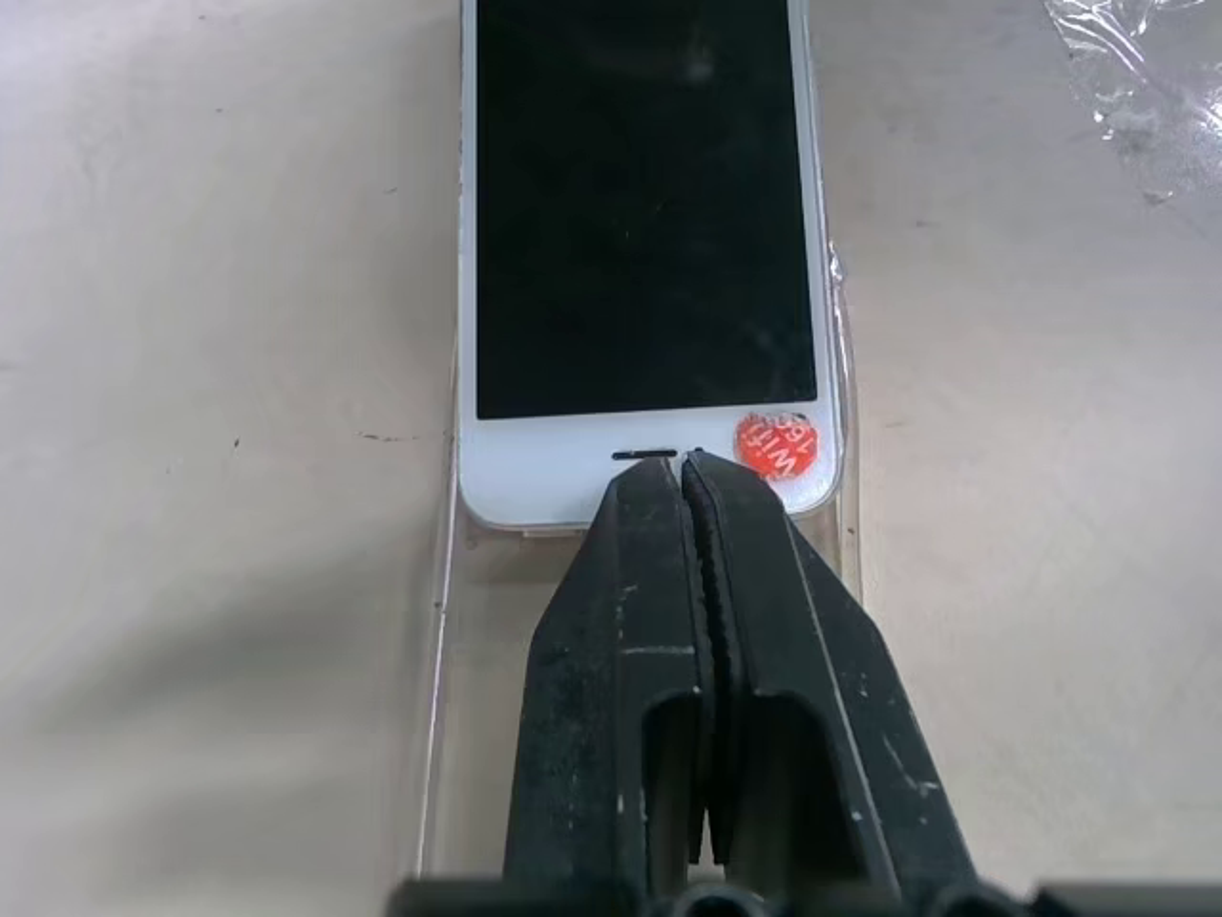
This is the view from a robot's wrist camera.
Depth to the white smartphone, please. (in inches) No need to be exact. Answer: 4 in.
